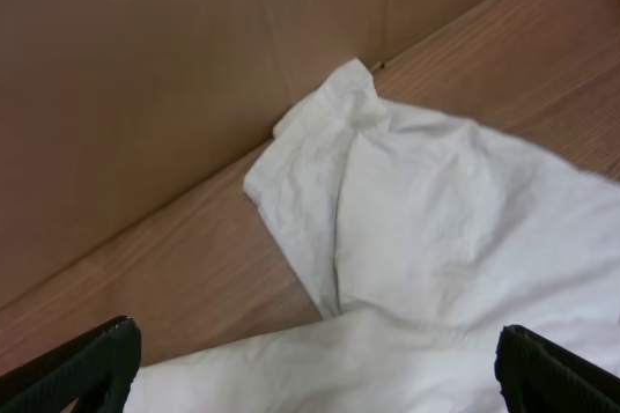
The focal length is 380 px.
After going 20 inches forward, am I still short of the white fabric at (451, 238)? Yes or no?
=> No
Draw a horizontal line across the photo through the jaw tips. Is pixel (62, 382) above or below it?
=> Below
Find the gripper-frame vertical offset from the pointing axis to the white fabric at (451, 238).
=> Down by 0.139 metres
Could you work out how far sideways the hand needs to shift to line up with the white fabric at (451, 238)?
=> Right by 0.142 metres
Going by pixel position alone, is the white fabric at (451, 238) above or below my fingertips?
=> Above
